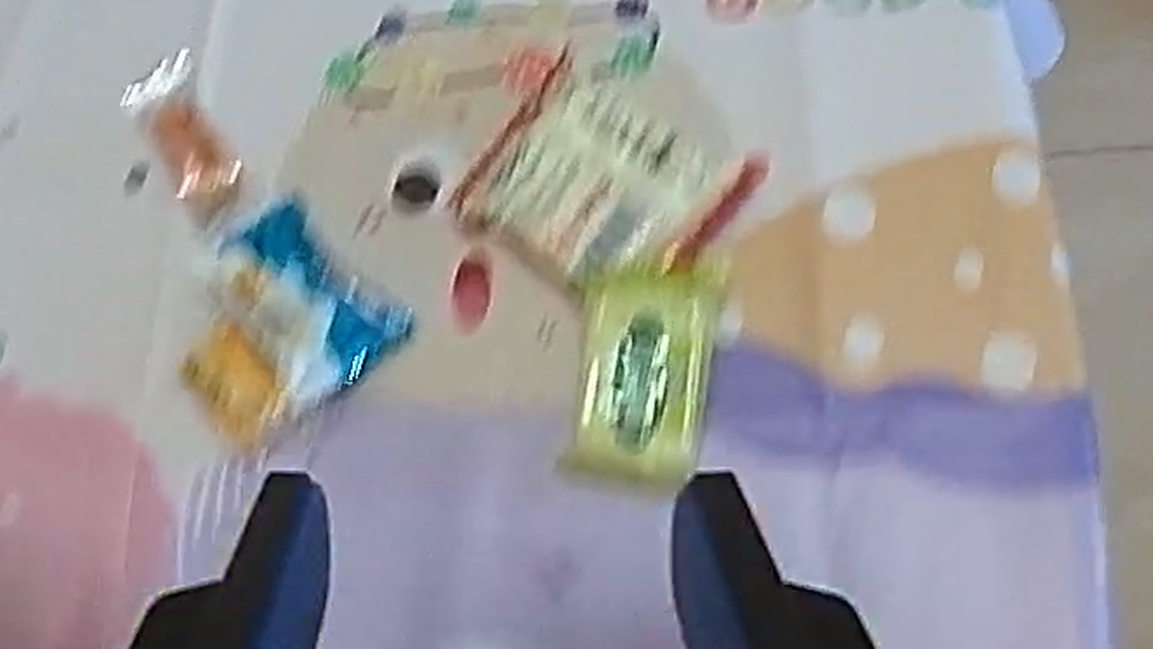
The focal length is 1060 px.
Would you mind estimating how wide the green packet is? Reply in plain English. Looks like 3.8 cm.
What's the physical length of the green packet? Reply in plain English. Around 6.2 cm long.
